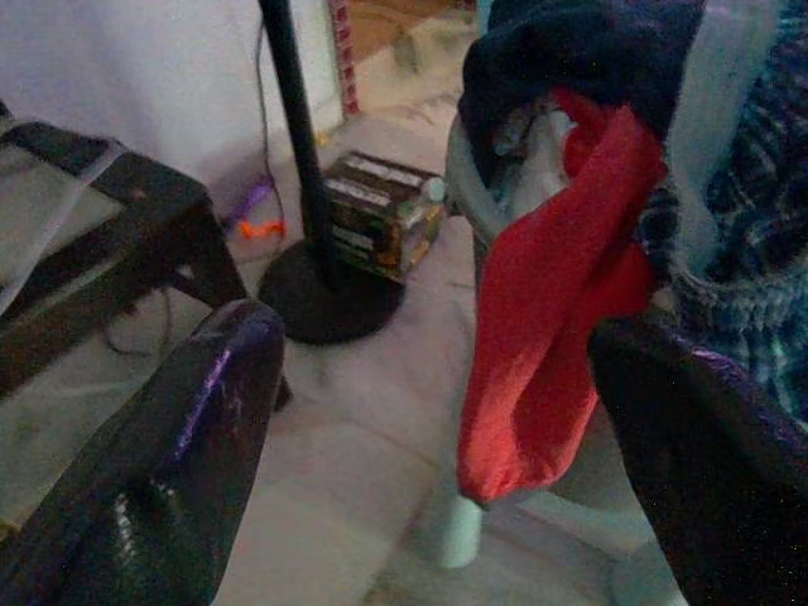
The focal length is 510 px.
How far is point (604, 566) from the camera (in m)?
0.671
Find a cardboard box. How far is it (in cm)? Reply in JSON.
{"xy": [385, 202], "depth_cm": 94.2}
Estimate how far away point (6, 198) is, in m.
0.551
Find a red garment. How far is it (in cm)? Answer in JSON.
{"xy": [564, 270], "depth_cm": 22.4}
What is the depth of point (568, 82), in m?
0.247
